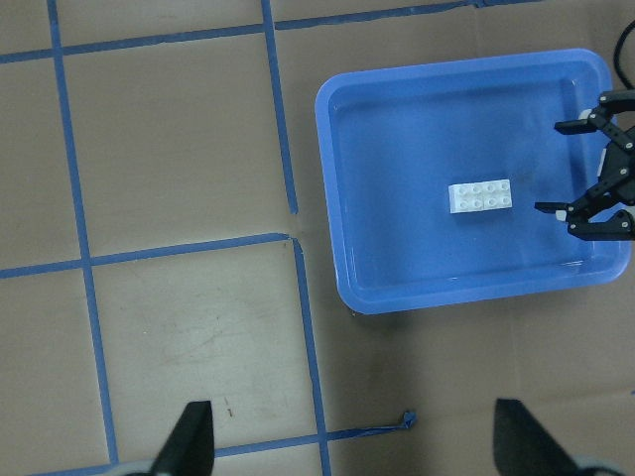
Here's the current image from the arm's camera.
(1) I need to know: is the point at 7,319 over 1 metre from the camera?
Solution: no
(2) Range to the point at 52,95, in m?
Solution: 0.520 metres
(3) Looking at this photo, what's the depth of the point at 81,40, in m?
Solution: 0.521 metres
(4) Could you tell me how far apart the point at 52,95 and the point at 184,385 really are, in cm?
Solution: 36.2 centimetres
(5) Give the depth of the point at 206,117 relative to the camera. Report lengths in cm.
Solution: 52.8 centimetres
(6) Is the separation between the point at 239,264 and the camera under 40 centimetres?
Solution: no
